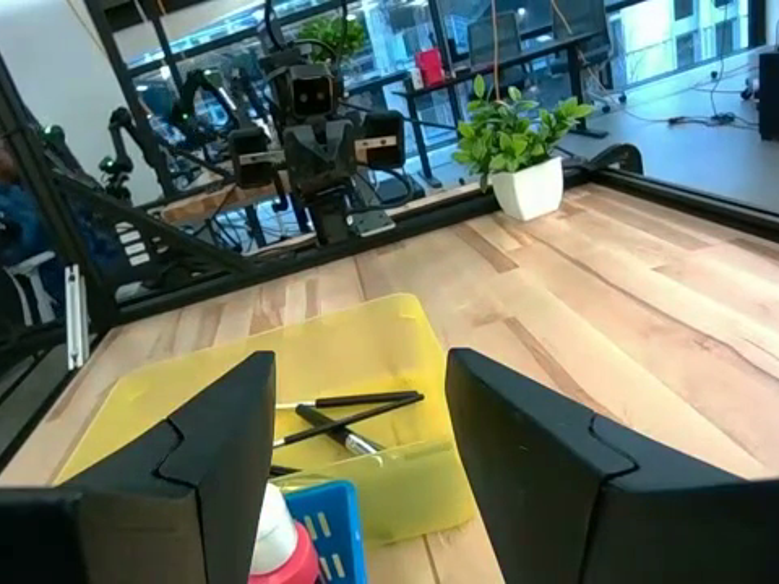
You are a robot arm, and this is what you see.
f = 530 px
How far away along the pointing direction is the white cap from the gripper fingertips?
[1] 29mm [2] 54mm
2

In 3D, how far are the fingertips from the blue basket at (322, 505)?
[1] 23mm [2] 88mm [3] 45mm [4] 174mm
4

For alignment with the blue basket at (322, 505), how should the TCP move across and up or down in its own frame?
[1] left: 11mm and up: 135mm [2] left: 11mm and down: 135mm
2

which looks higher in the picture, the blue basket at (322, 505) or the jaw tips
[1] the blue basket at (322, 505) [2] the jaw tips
2

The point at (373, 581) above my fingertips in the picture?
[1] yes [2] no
2

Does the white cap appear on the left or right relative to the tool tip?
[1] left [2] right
1

